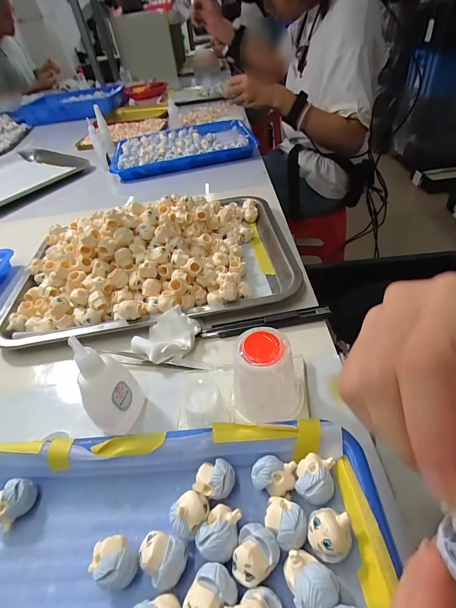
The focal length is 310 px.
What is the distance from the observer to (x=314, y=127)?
770 millimetres

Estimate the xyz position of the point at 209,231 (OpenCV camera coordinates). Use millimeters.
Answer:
(-26, -101, 438)

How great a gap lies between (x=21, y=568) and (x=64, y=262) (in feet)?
0.923

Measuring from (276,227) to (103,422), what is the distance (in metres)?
0.311

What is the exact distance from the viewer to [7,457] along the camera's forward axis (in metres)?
0.224

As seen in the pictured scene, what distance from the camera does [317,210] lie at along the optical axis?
3.233 feet

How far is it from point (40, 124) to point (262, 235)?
1119mm

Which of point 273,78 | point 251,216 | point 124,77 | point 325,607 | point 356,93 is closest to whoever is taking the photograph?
point 325,607

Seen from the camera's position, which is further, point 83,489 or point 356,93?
point 356,93

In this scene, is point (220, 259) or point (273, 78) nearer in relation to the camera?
point (220, 259)

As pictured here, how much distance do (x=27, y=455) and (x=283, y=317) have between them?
24.2 cm

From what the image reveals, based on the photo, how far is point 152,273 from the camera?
0.350 m

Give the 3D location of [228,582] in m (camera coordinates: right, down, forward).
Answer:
(0.000, 0.149, 0.167)

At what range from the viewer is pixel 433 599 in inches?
3.64

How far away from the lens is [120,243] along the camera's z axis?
1.179 feet

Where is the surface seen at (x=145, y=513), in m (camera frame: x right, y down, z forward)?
(-0.055, 0.140, 0.209)

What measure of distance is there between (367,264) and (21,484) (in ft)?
2.063

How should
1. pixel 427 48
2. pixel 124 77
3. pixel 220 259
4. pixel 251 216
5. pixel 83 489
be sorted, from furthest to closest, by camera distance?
pixel 427 48
pixel 124 77
pixel 251 216
pixel 220 259
pixel 83 489

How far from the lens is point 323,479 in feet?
0.625

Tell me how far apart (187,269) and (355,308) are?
424 millimetres

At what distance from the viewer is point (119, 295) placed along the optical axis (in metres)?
0.347

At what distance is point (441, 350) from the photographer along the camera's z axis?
10.2cm

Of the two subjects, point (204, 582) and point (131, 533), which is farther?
point (131, 533)
